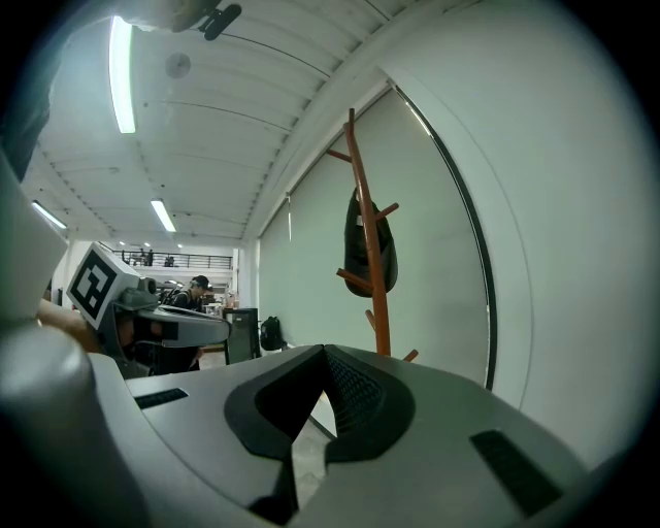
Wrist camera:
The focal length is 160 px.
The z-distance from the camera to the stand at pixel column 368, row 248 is 36.3 cm.
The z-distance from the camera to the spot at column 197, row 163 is 148.5 cm.
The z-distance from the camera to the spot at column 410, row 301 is 73.9 cm.
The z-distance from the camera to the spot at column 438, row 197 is 64.9 cm.
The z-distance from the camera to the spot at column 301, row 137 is 140.1 cm.
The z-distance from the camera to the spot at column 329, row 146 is 140.2 cm.
